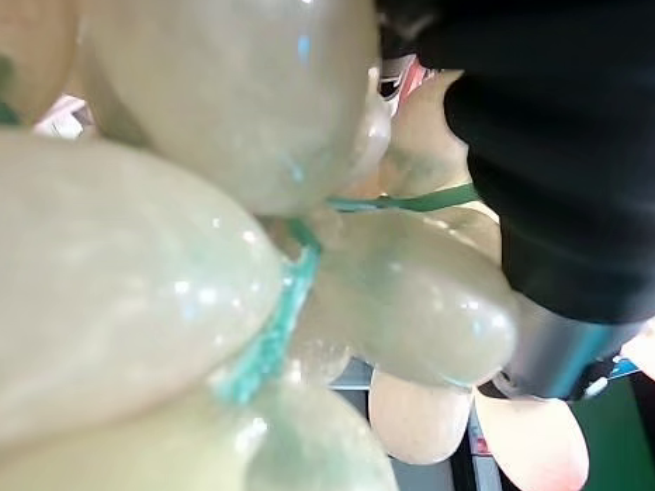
Could you work out the distance between point (x=560, y=305) and point (x=415, y=284)? Measure in m. Return JSON.
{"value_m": 0.022}

Quick one: depth of point (x=415, y=284)? Measure in m. Return JSON.
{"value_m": 0.072}

How much distance separates the camera from point (x=339, y=248)? Measure in m. Return JSON.
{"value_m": 0.077}

how far away is point (x=619, y=166) from the camera in this shot
Measure in m. Return JSON.
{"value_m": 0.051}

Point (x=27, y=310) is how far from the camera? Measure in m. Return JSON.
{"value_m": 0.052}

